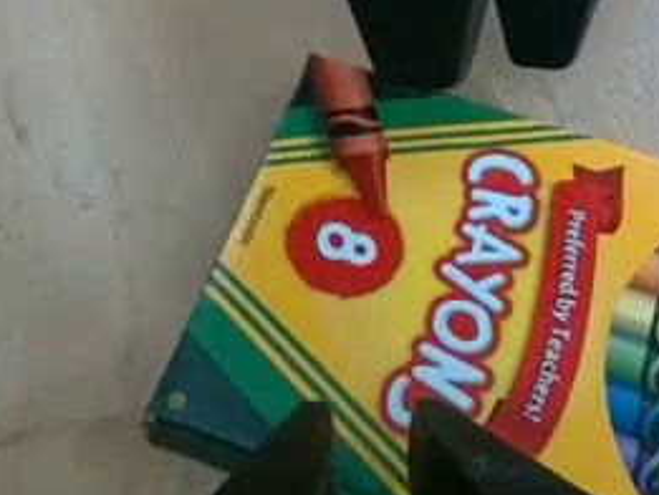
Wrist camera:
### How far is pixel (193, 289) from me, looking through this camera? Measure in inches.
Depth: 5.3 inches.

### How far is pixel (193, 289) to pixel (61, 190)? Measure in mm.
About 31 millimetres.

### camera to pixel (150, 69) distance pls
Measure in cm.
That's 15.7 centimetres.

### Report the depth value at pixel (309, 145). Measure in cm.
13.7 centimetres, roughly.

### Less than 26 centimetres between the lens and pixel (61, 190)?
yep

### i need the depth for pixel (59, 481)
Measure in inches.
Looks like 4.7 inches.

